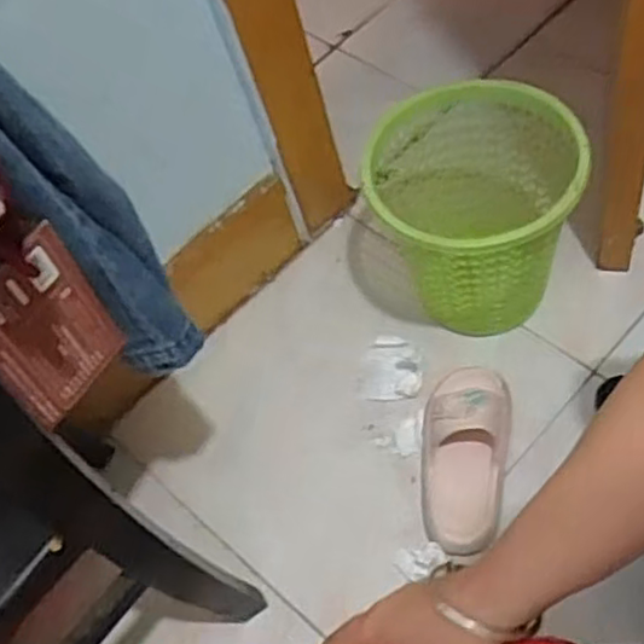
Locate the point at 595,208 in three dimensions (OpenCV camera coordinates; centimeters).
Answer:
(40.8, -16.9, 119.3)

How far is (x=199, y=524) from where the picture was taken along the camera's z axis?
1.121 metres

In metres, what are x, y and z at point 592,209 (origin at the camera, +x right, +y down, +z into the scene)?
(0.404, -0.167, 1.193)

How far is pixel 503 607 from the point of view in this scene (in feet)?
1.357

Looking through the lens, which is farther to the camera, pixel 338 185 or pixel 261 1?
pixel 338 185

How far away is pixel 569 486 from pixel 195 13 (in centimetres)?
92.1

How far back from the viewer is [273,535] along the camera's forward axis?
1.098 meters

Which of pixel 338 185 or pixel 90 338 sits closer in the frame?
pixel 90 338

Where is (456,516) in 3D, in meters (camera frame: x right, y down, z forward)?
(0.173, 0.250, 1.023)

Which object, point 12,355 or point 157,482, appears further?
point 157,482

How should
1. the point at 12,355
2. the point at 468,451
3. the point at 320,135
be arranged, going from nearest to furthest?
the point at 12,355 < the point at 468,451 < the point at 320,135

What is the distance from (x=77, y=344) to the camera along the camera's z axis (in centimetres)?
69.7

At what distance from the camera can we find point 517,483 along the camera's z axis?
42.01 inches

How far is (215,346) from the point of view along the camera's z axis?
130.6 cm

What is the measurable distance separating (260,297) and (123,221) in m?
0.607

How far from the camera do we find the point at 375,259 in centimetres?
137.4

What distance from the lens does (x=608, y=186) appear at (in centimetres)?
118.2

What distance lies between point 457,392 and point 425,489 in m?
0.139

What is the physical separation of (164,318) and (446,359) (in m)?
0.497

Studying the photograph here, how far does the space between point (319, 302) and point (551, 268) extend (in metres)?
0.365

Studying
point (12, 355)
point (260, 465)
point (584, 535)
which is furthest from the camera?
point (260, 465)

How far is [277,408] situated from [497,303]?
1.225 feet

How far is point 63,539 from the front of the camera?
677mm
